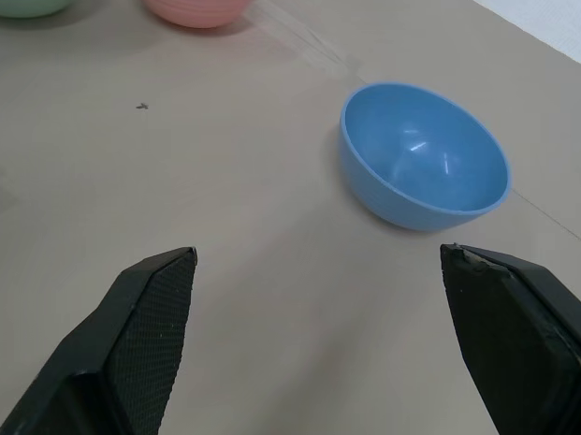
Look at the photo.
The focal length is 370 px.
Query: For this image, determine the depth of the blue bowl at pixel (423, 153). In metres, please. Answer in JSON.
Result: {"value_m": 0.335}
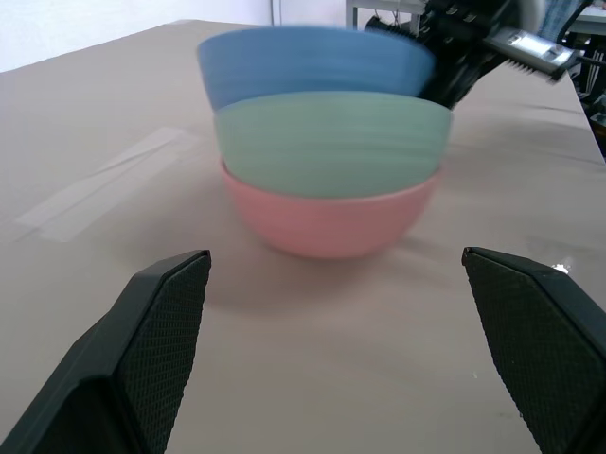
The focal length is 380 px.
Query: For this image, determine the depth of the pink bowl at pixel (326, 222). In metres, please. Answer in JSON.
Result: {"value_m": 0.193}
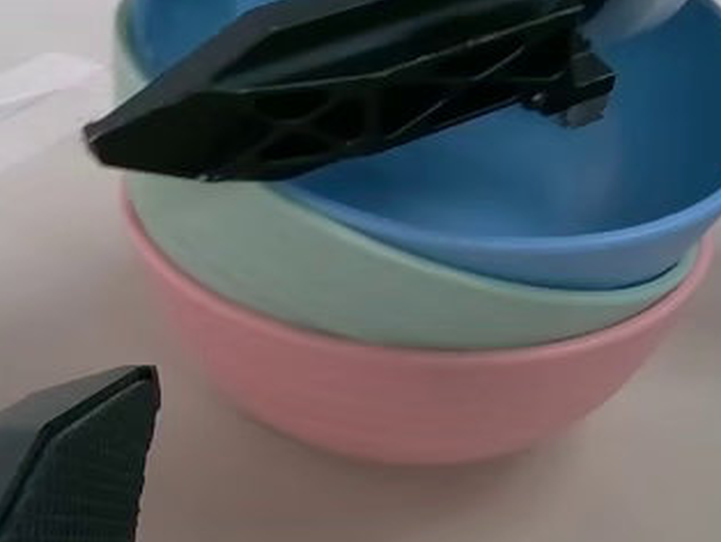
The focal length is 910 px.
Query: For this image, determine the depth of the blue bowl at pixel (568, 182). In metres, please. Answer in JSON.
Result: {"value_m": 0.232}
